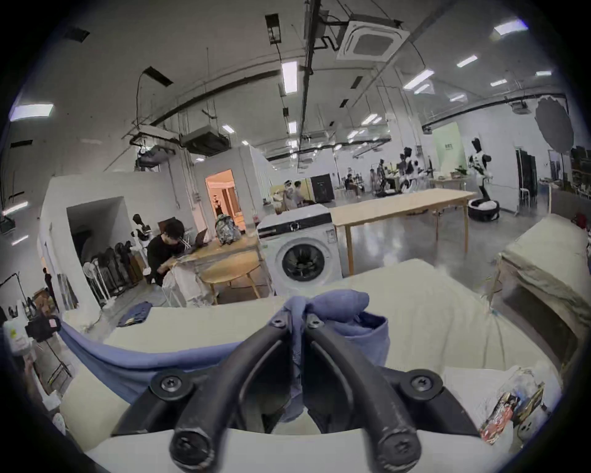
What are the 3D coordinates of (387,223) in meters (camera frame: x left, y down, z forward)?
(-2.043, -0.286, 3.529)

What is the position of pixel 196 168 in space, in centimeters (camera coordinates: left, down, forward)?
(381.9, -260.8, 572.5)

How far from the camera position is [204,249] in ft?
5.219

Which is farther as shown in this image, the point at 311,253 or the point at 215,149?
the point at 215,149

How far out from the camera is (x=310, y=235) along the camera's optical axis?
131.6cm

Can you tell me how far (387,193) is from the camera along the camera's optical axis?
5.569 metres

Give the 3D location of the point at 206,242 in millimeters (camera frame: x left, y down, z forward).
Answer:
(974, 64, 1757)

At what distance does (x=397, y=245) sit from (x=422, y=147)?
496.9 cm

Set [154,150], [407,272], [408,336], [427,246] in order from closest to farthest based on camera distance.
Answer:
[408,336] → [407,272] → [427,246] → [154,150]

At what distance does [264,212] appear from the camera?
6.249 metres

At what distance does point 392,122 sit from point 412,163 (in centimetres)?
310.0

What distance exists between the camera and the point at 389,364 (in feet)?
1.168

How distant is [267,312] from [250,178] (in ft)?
19.306

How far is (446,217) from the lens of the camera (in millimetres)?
2691

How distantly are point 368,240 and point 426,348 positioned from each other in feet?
8.969

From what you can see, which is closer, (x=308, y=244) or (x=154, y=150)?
(x=308, y=244)

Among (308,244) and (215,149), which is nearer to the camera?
(308,244)

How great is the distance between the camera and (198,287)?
1.525m

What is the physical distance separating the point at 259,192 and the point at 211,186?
201.9cm

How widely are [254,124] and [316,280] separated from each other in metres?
8.071

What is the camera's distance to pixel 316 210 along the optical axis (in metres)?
1.449

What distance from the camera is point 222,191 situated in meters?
6.204

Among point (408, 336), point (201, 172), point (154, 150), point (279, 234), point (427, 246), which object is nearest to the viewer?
point (408, 336)
